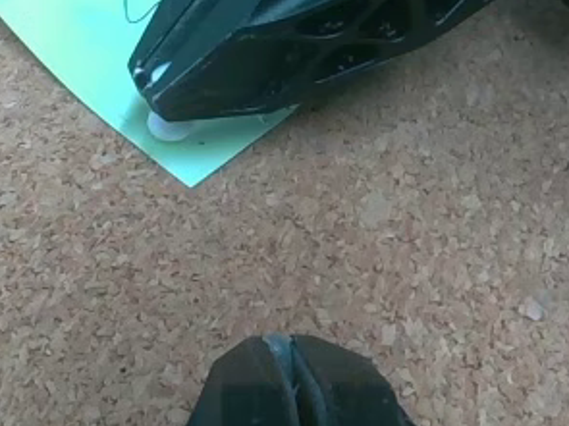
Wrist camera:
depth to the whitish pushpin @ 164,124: 13.0 cm
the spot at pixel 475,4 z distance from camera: 12.6 cm
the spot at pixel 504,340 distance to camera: 11.2 cm
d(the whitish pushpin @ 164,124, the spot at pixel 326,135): 2.8 cm
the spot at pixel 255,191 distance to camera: 12.7 cm
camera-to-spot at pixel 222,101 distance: 12.5 cm
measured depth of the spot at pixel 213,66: 11.8 cm
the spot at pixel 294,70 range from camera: 12.4 cm
